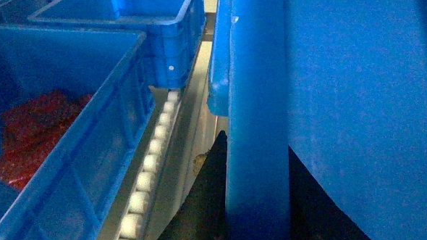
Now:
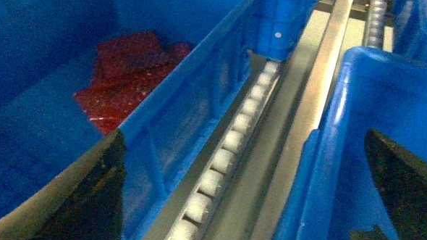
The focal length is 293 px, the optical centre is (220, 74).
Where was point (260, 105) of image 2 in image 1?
[169, 128]
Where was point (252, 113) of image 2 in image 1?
[164, 136]
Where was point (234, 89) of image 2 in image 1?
[144, 120]
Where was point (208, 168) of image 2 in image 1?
[134, 190]
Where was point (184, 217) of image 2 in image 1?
[120, 237]
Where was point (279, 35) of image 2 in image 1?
[172, 67]
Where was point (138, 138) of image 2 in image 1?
[61, 170]
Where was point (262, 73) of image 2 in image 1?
[166, 102]
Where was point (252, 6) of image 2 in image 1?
[140, 49]
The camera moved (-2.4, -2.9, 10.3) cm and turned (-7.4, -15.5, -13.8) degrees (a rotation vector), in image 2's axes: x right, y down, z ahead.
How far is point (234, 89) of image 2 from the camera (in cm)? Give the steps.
In image 1: (144, 120)
Lens distortion: small
Corrected for the turn = (144, 120) rotated by (7.4, 15.5, 13.8) degrees = (221, 72)
Disparity in y = 72 − 89 = -17 px
Pixels from centre = 72 − 74 = -2 px
Depth = (focal length × move down − pixels from centre × move ahead) ÷ disparity = (293 × (-2.9) − (-2) × 10.3) ÷ (-17) = (-849.7 − (-20.6)) ÷ (-17) = -829.1 ÷ (-17) = 48.8 cm
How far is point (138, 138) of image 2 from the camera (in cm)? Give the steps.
In image 1: (61, 170)
Lens distortion: small
Corrected for the turn = (61, 170) rotated by (7.4, 15.5, 13.8) degrees = (143, 96)
Disparity in y = 96 − 138 = -42 px
Pixels from centre = 96 − 74 = 22 px
Depth = (focal length × move down − pixels from centre × move ahead) ÷ disparity = (293 × (-2.9) − 22 × 10.3) ÷ (-42) = (-849.7 − 226.6) ÷ (-42) = -1076.3 ÷ (-42) = 25.6 cm
